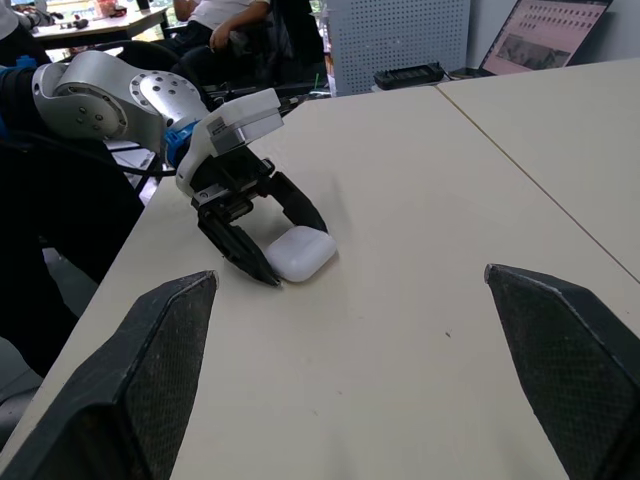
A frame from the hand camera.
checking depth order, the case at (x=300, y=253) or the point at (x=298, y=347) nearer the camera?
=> The point at (x=298, y=347)
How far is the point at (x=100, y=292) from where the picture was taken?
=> Around 31.8 cm
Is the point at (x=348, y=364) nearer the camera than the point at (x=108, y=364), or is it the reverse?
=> The point at (x=108, y=364)
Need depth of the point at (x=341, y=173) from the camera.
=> Around 40.7 cm
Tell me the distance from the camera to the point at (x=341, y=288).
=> Around 27.5 cm
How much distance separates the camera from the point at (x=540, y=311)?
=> Around 8.0 cm
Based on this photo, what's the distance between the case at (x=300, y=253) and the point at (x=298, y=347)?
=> Around 7.5 cm
